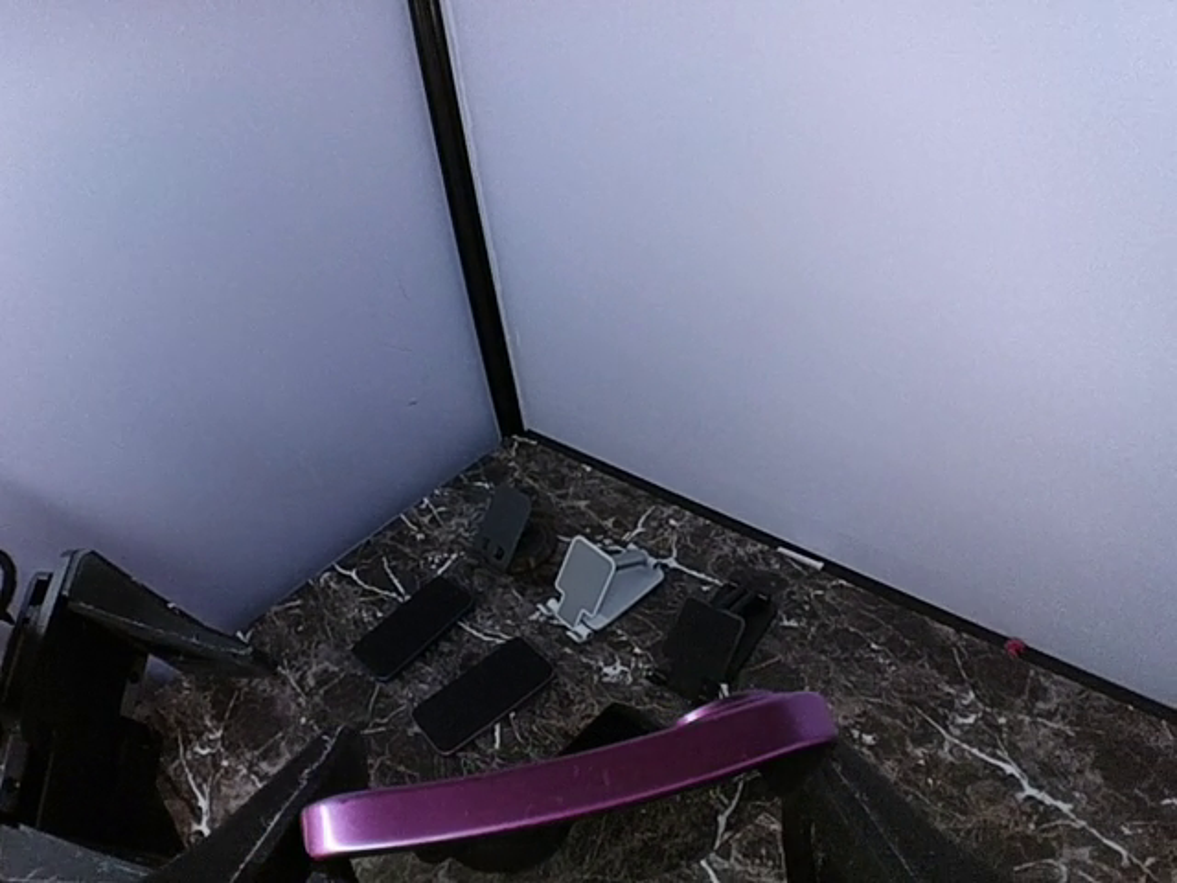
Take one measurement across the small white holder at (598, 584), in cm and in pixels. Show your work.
Physical size ≈ 11.7 cm
Edge pixels: (561, 620), (631, 545)
Size in the image = √((631 − 561)² + (620 − 545)²) = 103 px
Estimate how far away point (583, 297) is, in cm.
78.2
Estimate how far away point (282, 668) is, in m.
0.66
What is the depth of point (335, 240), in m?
0.72
